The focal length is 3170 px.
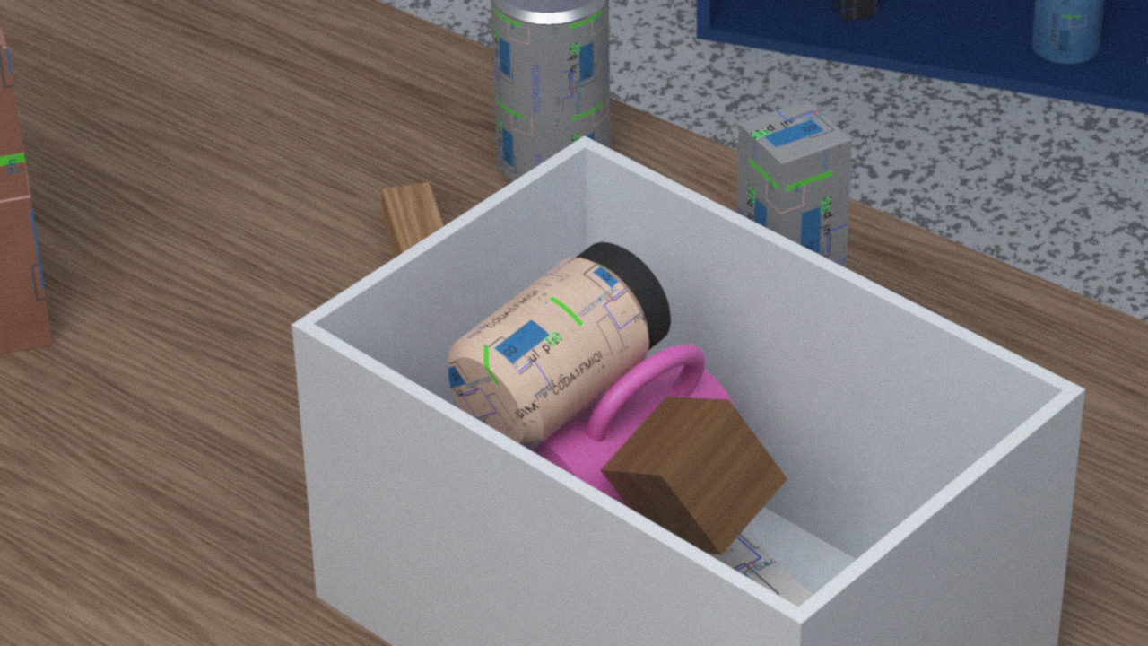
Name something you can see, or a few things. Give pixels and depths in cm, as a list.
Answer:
- jar (560, 344): 143.5 cm

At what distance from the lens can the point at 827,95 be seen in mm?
3160

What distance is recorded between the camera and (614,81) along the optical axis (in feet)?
10.454

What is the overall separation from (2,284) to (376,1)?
0.395 metres

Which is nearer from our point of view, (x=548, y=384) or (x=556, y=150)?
(x=548, y=384)

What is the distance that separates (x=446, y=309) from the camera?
1530mm

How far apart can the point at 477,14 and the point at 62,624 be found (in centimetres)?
180.7

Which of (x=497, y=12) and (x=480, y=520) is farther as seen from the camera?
(x=497, y=12)

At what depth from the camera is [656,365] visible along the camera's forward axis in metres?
1.469

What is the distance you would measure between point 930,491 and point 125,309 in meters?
0.487

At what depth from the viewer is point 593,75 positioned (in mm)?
1780

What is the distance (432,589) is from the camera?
1481mm

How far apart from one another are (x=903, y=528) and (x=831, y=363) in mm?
185

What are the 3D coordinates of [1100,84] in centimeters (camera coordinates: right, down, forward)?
(52.2, -23.6, 314.2)

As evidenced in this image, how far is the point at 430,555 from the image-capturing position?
146.8 cm

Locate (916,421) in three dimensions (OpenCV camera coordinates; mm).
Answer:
(161, 46, 1488)

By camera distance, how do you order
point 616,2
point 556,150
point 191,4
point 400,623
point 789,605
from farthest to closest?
point 616,2
point 191,4
point 556,150
point 400,623
point 789,605

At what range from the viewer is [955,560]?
138.1 centimetres
